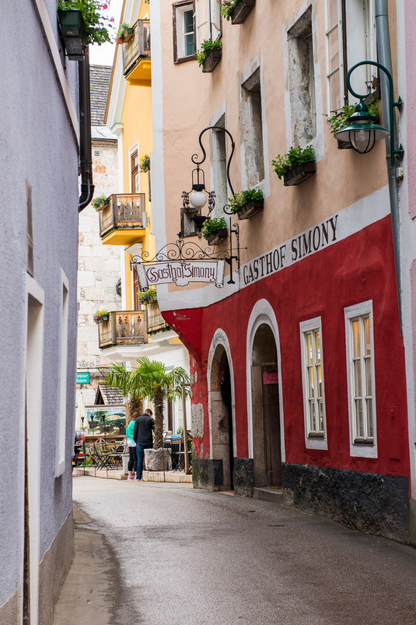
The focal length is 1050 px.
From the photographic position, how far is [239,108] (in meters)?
17.2

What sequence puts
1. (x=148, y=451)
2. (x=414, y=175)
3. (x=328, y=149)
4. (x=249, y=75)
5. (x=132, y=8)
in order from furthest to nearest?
(x=132, y=8) → (x=148, y=451) → (x=249, y=75) → (x=328, y=149) → (x=414, y=175)

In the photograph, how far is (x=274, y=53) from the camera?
15401 mm

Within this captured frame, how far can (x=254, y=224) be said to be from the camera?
54.5 ft

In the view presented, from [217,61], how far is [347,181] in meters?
7.18

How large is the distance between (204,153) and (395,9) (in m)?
7.85

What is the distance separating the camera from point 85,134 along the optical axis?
39.8ft

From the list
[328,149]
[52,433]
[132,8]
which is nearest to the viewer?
[52,433]

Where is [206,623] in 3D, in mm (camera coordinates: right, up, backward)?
(-11, -2143, -7244)

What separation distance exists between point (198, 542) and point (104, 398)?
30436 millimetres

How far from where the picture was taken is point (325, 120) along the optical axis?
43.1 ft

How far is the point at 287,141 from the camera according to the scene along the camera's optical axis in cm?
1468

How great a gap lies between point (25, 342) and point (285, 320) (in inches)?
380

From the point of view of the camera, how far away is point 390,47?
10804mm

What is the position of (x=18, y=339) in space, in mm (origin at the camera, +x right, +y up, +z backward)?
(-949, -136, -5266)

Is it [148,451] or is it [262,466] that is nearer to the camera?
[262,466]

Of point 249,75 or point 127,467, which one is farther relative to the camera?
point 127,467

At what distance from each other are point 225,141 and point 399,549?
403 inches

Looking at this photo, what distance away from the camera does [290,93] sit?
573 inches

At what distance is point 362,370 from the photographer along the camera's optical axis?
11931 millimetres

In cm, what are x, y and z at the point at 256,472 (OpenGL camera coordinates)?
(78, -258, -1694)

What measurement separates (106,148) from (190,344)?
2307cm

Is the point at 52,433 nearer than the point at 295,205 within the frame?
Yes
